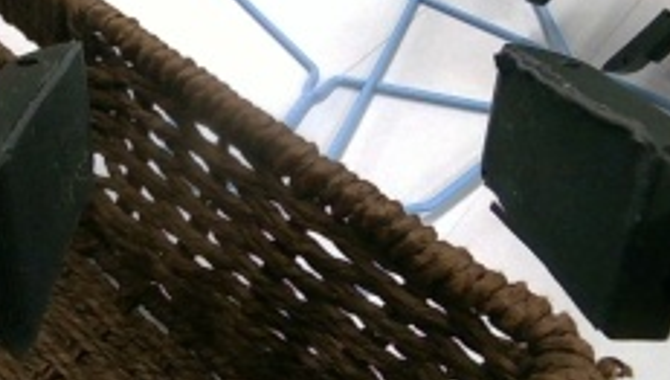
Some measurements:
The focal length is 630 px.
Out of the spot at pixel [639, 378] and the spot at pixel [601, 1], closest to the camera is the spot at pixel [639, 378].
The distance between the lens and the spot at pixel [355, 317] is 16 centimeters.
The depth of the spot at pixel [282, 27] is 35 centimeters.
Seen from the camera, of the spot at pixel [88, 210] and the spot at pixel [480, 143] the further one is the spot at pixel [480, 143].
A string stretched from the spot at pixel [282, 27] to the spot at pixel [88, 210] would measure 18 centimeters.
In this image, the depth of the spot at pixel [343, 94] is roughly 32 centimeters.
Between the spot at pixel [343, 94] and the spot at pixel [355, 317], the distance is 19 centimeters.
